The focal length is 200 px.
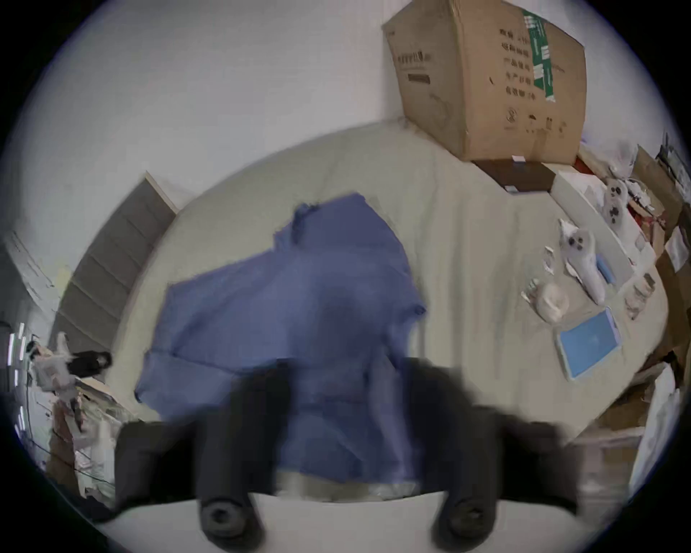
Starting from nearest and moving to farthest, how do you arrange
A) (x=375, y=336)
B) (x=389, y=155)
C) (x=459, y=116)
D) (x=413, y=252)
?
(x=375, y=336) < (x=413, y=252) < (x=459, y=116) < (x=389, y=155)

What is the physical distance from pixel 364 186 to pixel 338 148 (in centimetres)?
34.4

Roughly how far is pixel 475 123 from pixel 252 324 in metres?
0.650

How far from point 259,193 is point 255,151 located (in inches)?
19.54

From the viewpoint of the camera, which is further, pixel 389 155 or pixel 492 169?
pixel 389 155

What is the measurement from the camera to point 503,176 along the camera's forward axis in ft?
1.195

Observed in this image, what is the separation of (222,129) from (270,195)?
658mm

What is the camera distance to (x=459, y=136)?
0.406 m

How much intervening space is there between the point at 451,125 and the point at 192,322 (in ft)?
2.621

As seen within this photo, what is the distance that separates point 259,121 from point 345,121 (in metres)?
0.426

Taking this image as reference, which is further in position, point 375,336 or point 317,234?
point 317,234

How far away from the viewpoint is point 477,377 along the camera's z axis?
7.34 inches

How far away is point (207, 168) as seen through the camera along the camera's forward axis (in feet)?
2.932

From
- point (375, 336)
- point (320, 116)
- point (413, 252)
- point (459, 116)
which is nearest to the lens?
point (375, 336)

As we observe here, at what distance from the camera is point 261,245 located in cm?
43.6

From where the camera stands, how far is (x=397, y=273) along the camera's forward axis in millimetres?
261

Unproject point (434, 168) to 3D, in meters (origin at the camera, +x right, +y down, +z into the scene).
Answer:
(0.223, -0.273, 0.437)

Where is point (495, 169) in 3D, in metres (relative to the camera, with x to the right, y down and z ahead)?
(0.387, -0.278, 0.387)

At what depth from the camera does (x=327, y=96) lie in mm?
700

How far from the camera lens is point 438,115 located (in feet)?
1.511

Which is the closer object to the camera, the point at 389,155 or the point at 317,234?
the point at 317,234

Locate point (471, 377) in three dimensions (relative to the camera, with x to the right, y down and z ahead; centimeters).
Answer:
(14.6, 11.6, 18.9)

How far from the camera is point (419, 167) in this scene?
17.79 inches
